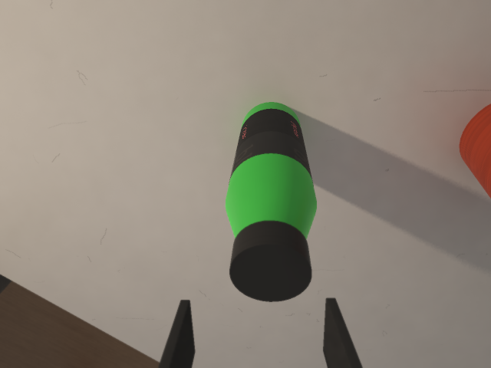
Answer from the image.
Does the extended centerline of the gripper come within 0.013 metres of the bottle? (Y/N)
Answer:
N.
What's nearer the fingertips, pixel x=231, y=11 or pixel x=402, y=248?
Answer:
Pixel x=231, y=11.
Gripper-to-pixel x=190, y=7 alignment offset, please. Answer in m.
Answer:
0.041 metres left / 0.121 metres up.
